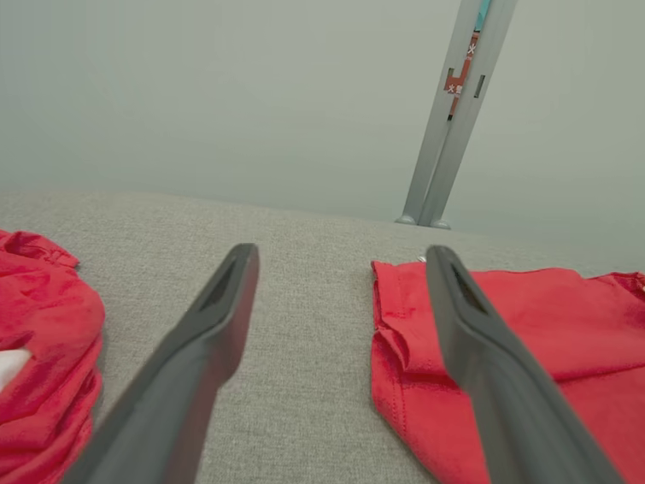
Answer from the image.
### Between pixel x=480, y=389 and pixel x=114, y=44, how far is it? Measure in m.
roughly 0.705 m

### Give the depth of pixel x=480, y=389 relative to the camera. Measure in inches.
roughly 3.0 in

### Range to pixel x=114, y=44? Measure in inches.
roughly 23.9 in

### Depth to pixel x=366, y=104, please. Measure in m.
roughly 0.664 m

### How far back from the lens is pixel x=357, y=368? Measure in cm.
roughly 25.3 cm

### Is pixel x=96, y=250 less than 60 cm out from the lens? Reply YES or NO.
YES

